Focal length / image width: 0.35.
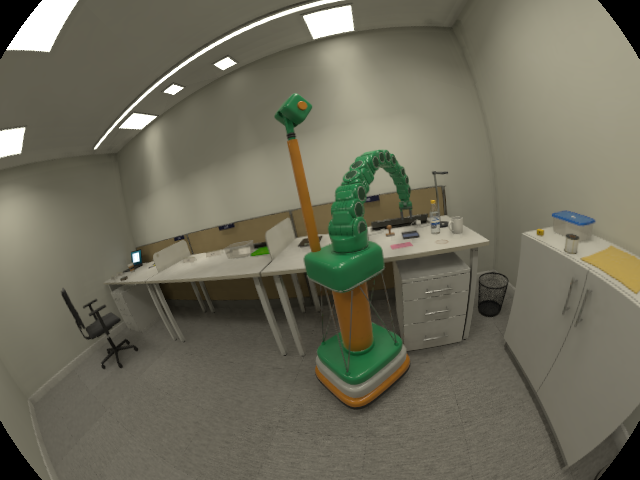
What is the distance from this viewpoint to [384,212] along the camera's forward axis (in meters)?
1.811

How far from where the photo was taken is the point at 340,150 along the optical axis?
5.815ft

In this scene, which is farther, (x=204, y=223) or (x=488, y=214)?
(x=204, y=223)

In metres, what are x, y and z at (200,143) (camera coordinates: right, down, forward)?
(-1.286, -1.038, 1.986)

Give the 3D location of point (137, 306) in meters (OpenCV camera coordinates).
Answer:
(-2.335, 0.851, 2.066)

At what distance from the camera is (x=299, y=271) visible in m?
1.240

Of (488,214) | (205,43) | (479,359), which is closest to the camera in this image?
(479,359)

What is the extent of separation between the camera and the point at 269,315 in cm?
144.8

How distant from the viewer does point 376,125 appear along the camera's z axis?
1649 millimetres

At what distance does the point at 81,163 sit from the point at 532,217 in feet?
16.486

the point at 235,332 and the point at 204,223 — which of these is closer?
the point at 235,332

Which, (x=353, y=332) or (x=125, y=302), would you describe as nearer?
(x=353, y=332)

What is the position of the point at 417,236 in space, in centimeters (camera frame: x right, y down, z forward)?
(61.3, -2.2, 130.1)

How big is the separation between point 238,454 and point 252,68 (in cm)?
300.7

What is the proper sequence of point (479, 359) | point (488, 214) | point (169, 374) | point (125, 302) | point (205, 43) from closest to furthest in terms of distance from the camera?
point (479, 359) → point (205, 43) → point (169, 374) → point (488, 214) → point (125, 302)

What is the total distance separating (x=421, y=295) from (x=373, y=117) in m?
1.439

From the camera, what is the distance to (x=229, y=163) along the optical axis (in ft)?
6.537

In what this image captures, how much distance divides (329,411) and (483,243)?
4.190 ft

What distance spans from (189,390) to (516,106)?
10.472ft

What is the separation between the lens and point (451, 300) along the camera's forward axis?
3.684 feet

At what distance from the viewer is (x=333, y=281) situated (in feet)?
2.932

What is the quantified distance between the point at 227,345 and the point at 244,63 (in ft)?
8.978

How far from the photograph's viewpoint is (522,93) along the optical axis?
0.792 meters
